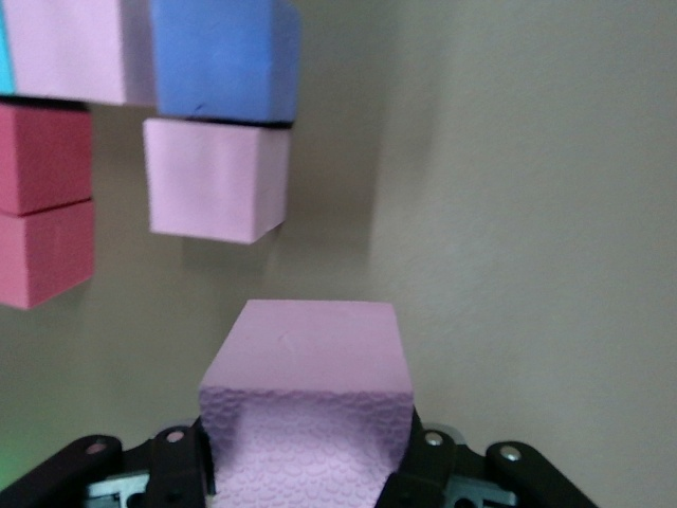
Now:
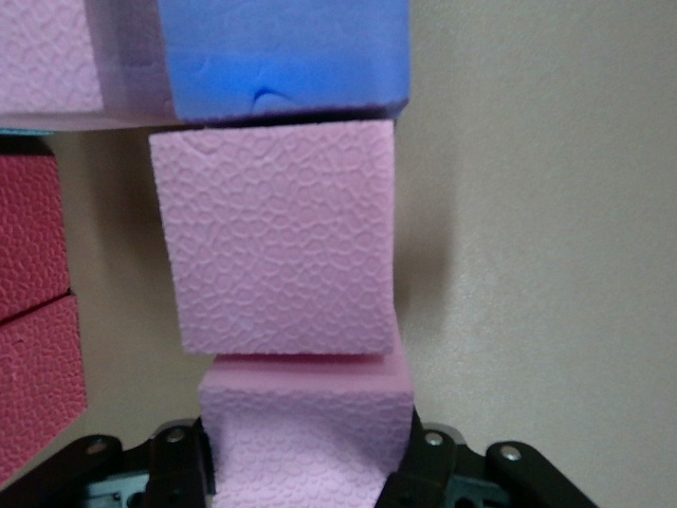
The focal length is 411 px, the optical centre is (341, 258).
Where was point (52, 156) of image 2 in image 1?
[88, 113]
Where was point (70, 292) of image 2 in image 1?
[91, 199]
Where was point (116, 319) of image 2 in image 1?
[117, 220]
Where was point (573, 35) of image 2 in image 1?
[396, 87]
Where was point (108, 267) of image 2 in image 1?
[115, 186]
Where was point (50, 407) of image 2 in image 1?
[72, 267]
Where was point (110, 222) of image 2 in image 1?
[120, 159]
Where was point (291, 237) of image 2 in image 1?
[209, 179]
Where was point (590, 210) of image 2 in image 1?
[402, 190]
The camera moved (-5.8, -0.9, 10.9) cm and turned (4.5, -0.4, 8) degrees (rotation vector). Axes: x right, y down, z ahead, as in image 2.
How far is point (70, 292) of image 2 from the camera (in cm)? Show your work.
Match in image 1: (91, 199)
Lens distortion: small
Without the rotation = (91, 199) rotated by (-4.5, 0.4, -8) degrees = (93, 266)
Parallax in y = 266 - 292 = -26 px
Pixels from centre = 266 - 258 = 8 px
Depth = (focal length * move down - pixels from centre * move ahead) / parallax = (411 * (-0.9) - 8 * 10.9) / (-26) = (-369.9 - 87.2) / (-26) = -457.1 / (-26) = 17.6 cm
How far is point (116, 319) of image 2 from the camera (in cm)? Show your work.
Match in image 1: (117, 220)
Lens distortion: small
Without the rotation = (117, 220) rotated by (-4.5, 0.4, -8) degrees = (120, 284)
Parallax in y = 284 - 319 = -35 px
Pixels from centre = 284 - 258 = 26 px
Depth = (focal length * move down - pixels from centre * move ahead) / parallax = (411 * (-0.9) - 26 * 10.9) / (-35) = (-369.9 - 283.4) / (-35) = -653.3 / (-35) = 18.7 cm
